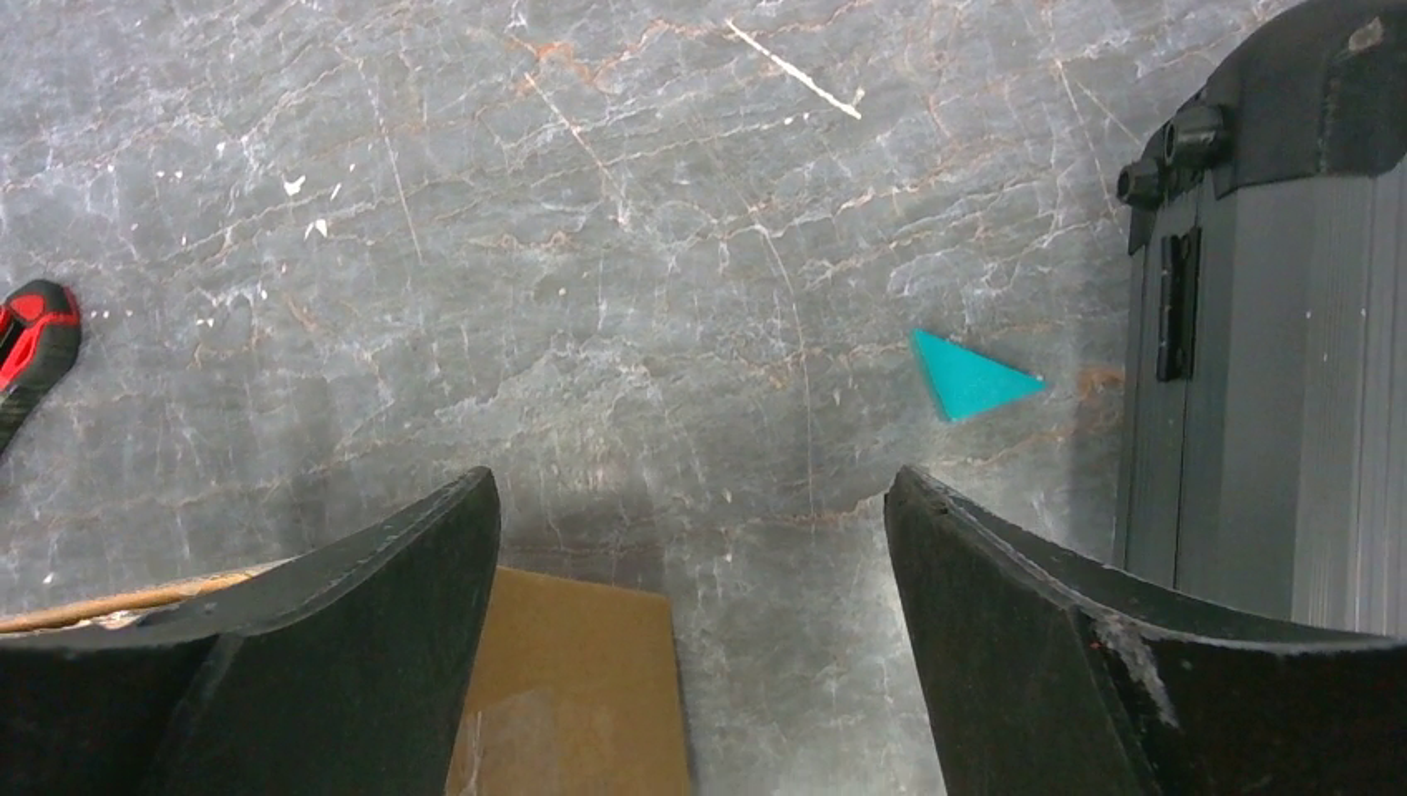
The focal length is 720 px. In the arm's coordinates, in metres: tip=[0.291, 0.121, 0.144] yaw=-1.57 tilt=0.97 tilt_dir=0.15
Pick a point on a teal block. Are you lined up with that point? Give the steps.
Teal block: at (974, 385)
Spot straight below the gripper: (767, 466)
Error right in the image ≈ 0.074 m
Error up in the image ≈ 0.028 m
Image right, in the arm's axes = (cos(yaw), sin(yaw)) = (cos(-1.57), sin(-1.57)) = (0.001, -1.000)
Image up, in the arm's axes = (-sin(yaw), cos(yaw)) = (1.000, 0.001)
Move = error right × image right + error up × image up = 0.074 × (0.001, -1.000) + 0.028 × (1.000, 0.001) = (0.028, -0.074) m
Target = tip + move = (0.291, 0.121) + (0.028, -0.074) = (0.319, 0.047) m
Length of the move = √(0.028² + (-0.074)²) = 0.079 m
Lined up (within 0.02 m)? 0.079 ≥ 0.02, so no
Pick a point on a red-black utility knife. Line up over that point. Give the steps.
Red-black utility knife: at (42, 332)
Spot straight below the gripper: (767, 466)
Error right in the image ≈ -0.338 m
Error up in the image ≈ 0.060 m
Image right, in the arm's axes = (cos(yaw), sin(yaw)) = (cos(-1.57), sin(-1.57)) = (0.001, -1.000)
Image up, in the arm's axes = (-sin(yaw), cos(yaw)) = (1.000, 0.001)
Move = error right × image right + error up × image up = -0.338 × (0.001, -1.000) + 0.060 × (1.000, 0.001) = (0.060, 0.338) m
Target = tip + move = (0.291, 0.121) + (0.060, 0.338) = (0.351, 0.459) m
Length of the move = √(0.060² + 0.338²) = 0.343 m
Lined up already (within 0.02 m)? 0.343 ≥ 0.02, so no
